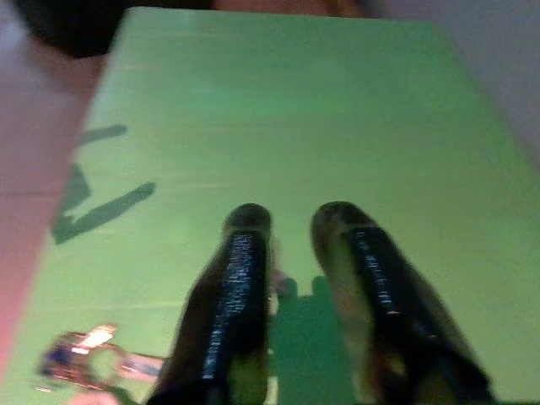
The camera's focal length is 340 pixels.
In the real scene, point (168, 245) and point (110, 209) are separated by 6 cm, point to point.
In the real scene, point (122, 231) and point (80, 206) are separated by 4 cm, point to point.
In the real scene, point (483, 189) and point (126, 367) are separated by 30 cm, point to point.
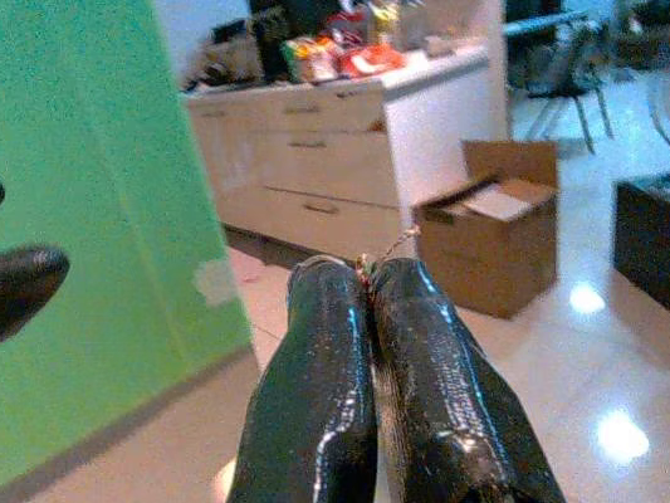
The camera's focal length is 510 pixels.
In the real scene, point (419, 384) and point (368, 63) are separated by 143 cm, point to point.
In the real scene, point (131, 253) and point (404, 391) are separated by 47 cm, point to point.
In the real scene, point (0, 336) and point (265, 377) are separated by 14 cm, point to point.
